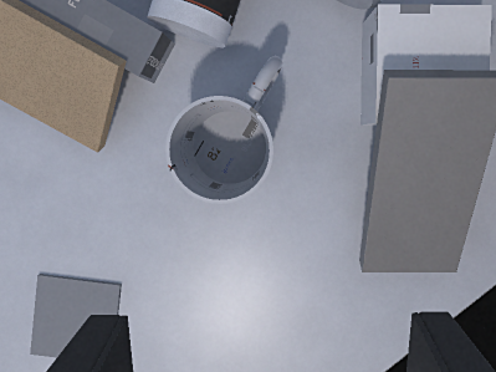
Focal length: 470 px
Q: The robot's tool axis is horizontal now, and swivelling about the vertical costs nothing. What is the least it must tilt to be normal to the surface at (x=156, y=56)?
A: About 1°
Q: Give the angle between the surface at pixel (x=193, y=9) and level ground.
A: About 12°
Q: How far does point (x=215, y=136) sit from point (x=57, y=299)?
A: About 18.9 centimetres
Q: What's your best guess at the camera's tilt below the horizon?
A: About 83°
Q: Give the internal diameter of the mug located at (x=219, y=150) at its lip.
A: About 6.5 centimetres
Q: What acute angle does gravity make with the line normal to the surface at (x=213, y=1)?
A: About 34°
